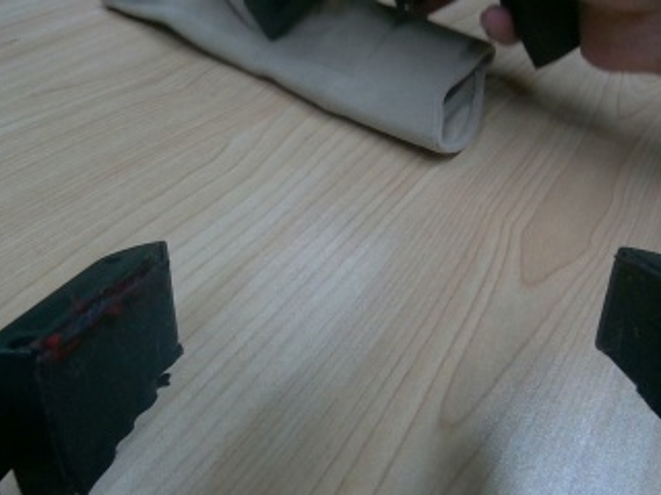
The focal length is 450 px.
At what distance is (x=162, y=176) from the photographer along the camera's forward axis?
0.179m

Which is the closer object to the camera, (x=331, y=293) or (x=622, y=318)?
(x=622, y=318)

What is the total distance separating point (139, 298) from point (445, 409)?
0.085 meters

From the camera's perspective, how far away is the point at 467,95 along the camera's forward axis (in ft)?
0.664

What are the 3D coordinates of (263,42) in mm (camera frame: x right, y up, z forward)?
(-33, 103, 225)

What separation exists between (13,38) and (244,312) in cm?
22.9

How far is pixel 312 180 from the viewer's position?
180 millimetres

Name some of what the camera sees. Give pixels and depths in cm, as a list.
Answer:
- beige glove (393, 67): 19.5 cm

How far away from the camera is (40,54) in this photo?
23.9 centimetres

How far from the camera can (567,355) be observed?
132mm

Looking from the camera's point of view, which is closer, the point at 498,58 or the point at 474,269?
the point at 474,269

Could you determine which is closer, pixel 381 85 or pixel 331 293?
pixel 331 293

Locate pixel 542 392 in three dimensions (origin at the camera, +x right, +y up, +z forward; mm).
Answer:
(60, -41, 124)

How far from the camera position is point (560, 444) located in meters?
0.115

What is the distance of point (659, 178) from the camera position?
18.7 cm

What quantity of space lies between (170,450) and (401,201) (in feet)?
0.374

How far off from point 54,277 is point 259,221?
0.068 m

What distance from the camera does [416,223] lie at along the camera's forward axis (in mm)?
166
